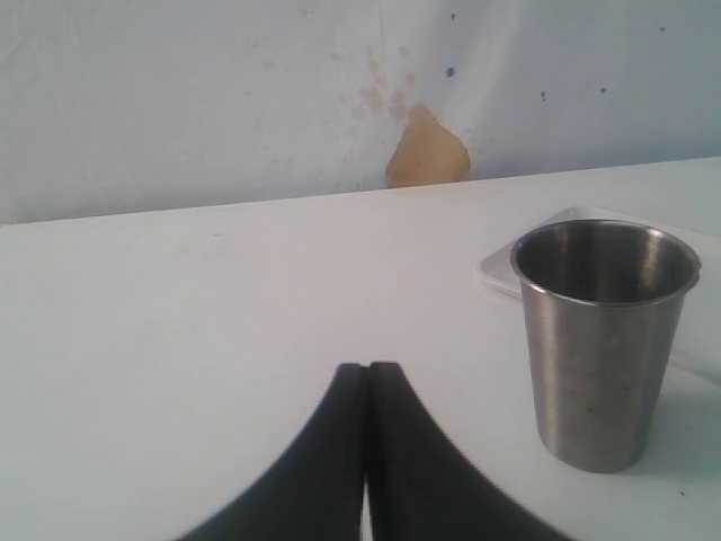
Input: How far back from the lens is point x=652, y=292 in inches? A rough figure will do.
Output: 12 inches
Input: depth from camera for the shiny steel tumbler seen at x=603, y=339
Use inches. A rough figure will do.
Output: 10 inches
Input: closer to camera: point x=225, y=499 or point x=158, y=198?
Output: Point x=225, y=499
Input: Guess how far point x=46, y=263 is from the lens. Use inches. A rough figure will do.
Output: 27 inches
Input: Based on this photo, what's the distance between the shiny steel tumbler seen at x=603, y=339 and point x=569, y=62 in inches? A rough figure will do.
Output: 21 inches
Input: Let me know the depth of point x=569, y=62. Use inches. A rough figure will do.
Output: 27 inches
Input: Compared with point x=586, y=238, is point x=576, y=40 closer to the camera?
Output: No
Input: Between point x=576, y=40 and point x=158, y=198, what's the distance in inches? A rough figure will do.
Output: 24 inches
